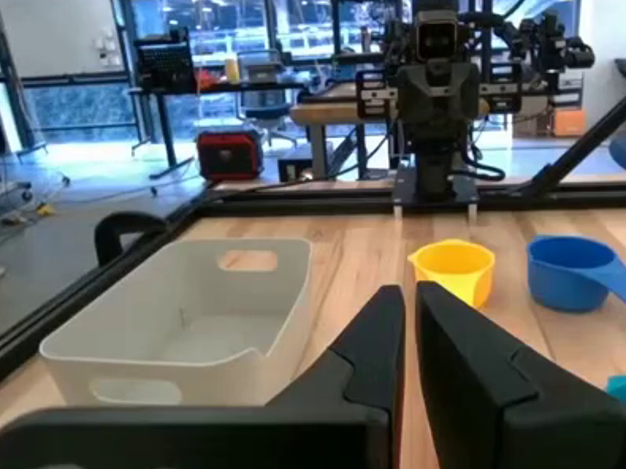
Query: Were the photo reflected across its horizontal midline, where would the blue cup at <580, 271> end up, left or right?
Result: right
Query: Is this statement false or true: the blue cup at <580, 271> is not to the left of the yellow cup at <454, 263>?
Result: true
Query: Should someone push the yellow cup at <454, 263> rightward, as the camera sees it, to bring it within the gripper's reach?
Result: no
